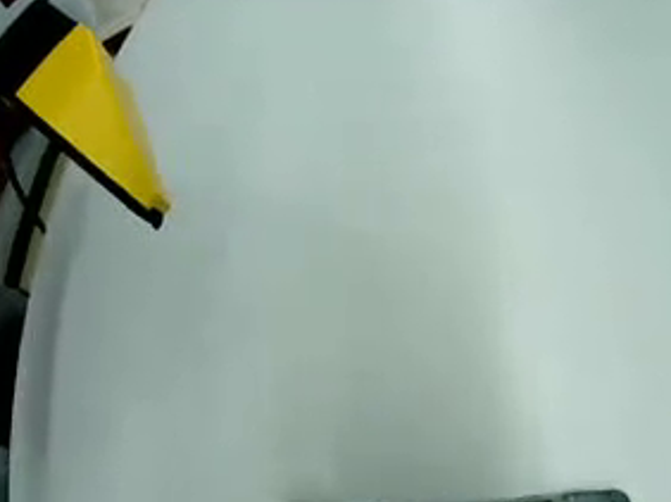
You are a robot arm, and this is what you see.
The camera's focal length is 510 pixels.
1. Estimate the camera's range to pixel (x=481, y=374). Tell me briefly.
In camera coordinates, pixel (x=481, y=374) has a depth of 18.9 centimetres.
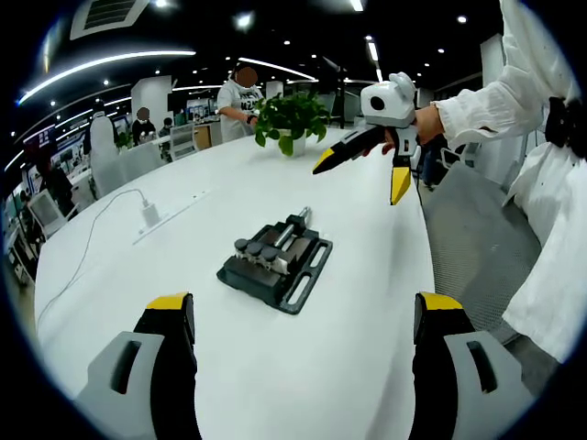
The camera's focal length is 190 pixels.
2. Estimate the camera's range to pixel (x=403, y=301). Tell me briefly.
In camera coordinates, pixel (x=403, y=301) has a depth of 22.7 centimetres.
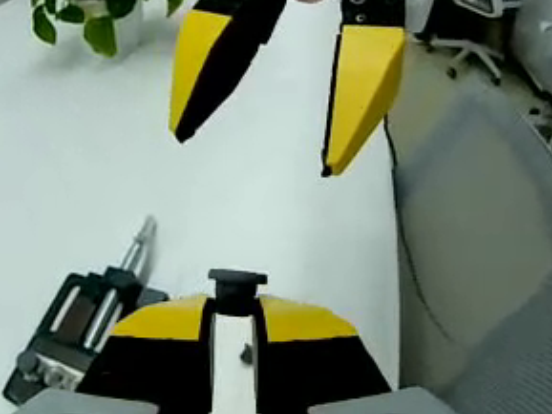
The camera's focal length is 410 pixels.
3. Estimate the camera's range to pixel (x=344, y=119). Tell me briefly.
In camera coordinates, pixel (x=344, y=119) has a depth of 11.7 centimetres.
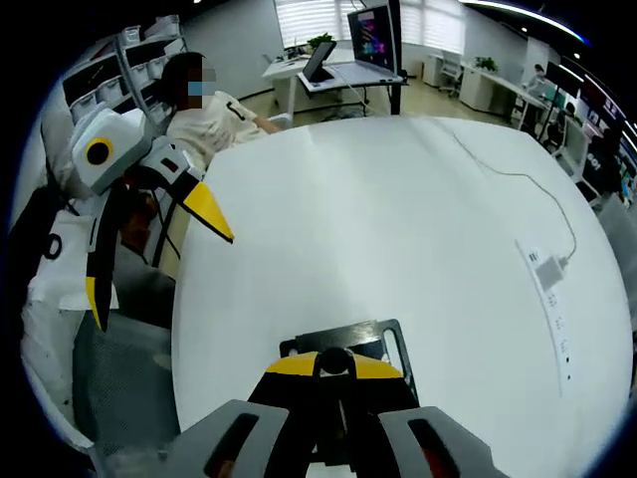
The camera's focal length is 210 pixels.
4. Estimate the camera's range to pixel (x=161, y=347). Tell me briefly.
In camera coordinates, pixel (x=161, y=347) has a depth of 22.7 centimetres.
